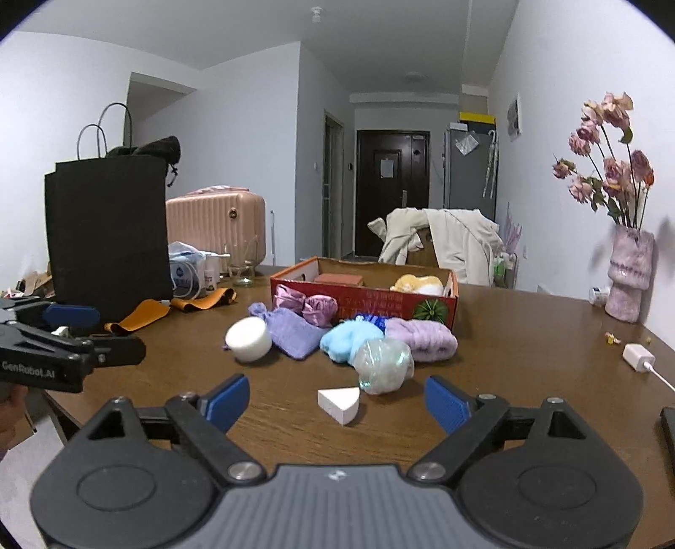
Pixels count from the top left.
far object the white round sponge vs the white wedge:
white round sponge
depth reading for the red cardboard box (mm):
505
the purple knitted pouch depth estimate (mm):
446
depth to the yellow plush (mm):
632
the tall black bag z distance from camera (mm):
453
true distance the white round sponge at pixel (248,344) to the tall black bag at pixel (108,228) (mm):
370
